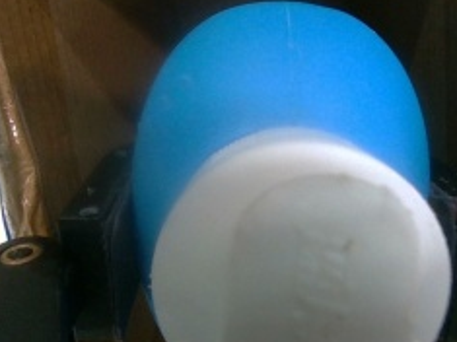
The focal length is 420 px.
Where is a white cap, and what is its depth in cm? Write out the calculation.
Pixel: (302, 261)
Endpoints: (156, 252), (446, 252)
Size in pixels = 446 − 156 = 290 px
Real size ≈ 4.1 cm
Depth = focal length × real size / size in pixels = 420 × 4.1 / 290 = 5.9 cm
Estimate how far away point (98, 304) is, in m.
0.07
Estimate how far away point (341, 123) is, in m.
0.07
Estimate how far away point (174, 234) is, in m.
0.06
